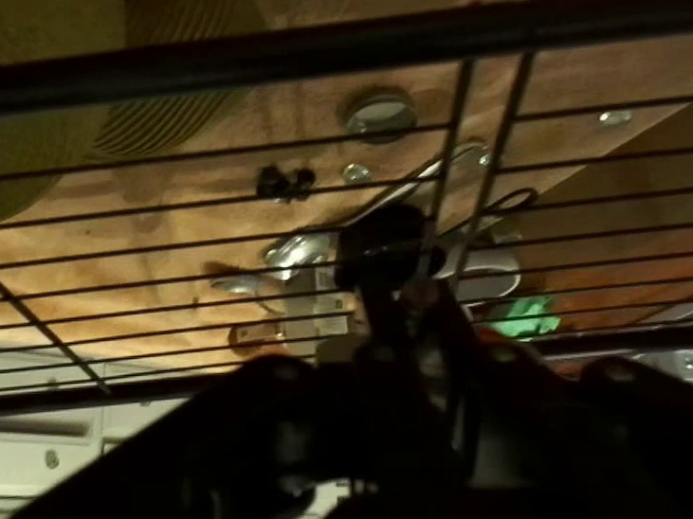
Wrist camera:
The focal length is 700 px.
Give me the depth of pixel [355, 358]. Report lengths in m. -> 0.128
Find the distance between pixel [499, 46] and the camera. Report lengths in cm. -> 19.3
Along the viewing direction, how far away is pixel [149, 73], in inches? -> 7.3
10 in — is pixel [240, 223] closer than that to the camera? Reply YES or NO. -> NO
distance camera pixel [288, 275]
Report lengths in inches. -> 24.0
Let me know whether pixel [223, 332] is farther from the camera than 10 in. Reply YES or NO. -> YES
